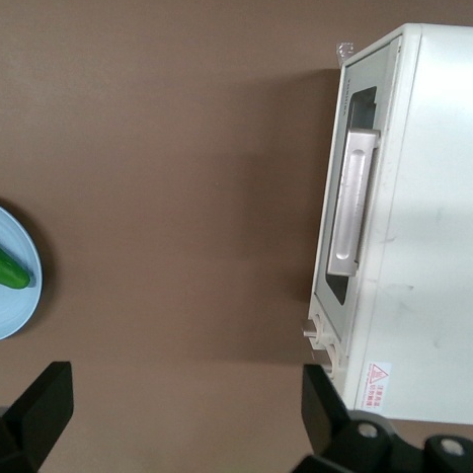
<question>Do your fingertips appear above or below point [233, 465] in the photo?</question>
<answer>above</answer>
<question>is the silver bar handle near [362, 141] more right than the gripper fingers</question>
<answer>yes</answer>
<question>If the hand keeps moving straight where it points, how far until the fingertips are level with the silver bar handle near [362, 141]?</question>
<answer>0.196 m</answer>
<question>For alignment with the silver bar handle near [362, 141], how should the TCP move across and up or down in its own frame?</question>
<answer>right: 0.132 m, then up: 0.106 m</answer>
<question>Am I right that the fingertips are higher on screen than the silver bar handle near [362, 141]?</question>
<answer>no</answer>
